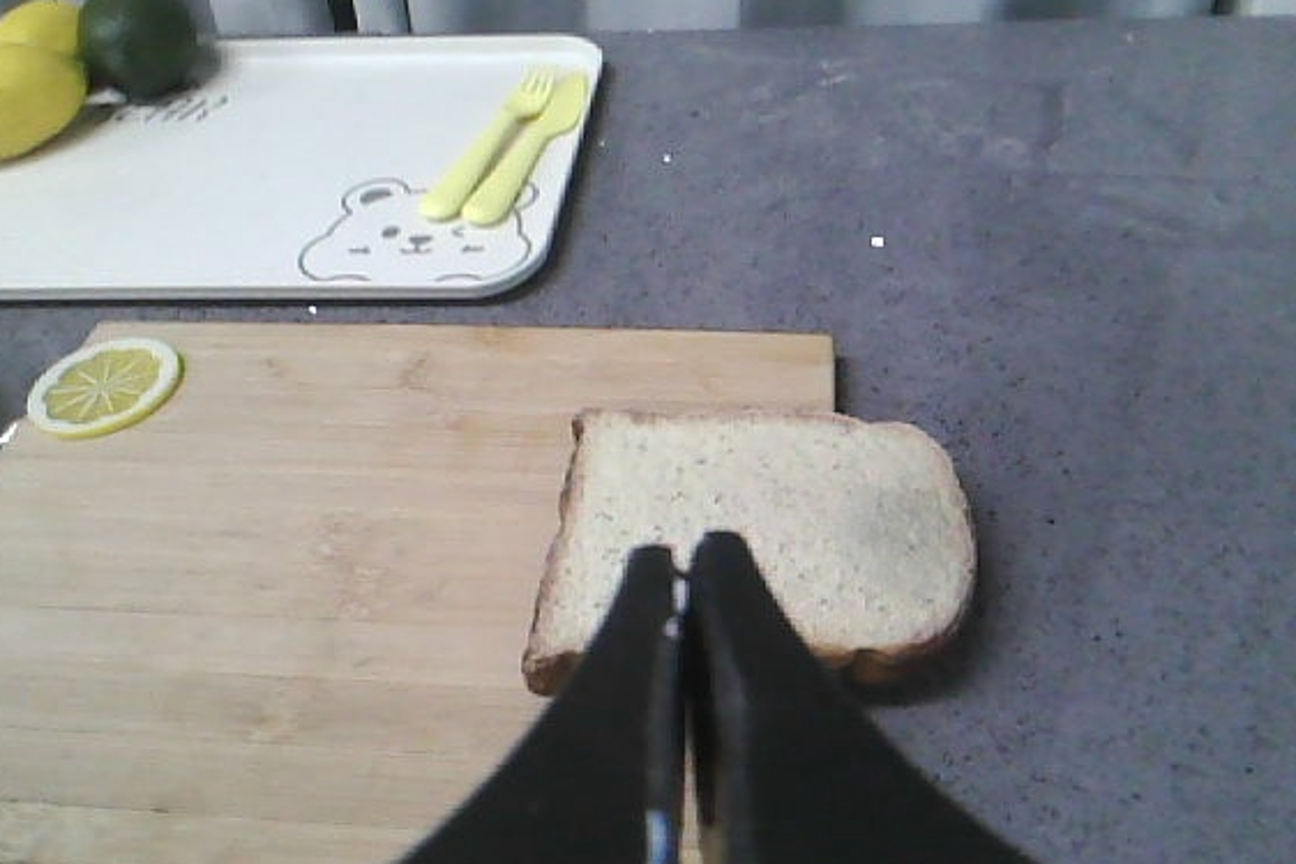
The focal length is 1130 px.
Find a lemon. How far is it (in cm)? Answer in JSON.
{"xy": [10, 93], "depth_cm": 62.1}
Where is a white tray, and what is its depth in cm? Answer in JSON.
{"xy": [273, 180], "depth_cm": 61.4}
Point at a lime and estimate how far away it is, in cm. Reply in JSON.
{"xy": [139, 40], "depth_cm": 66.4}
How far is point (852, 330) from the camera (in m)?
0.49
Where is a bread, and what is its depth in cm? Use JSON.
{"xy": [847, 508], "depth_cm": 37.7}
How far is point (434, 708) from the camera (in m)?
0.35
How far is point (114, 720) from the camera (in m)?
0.35
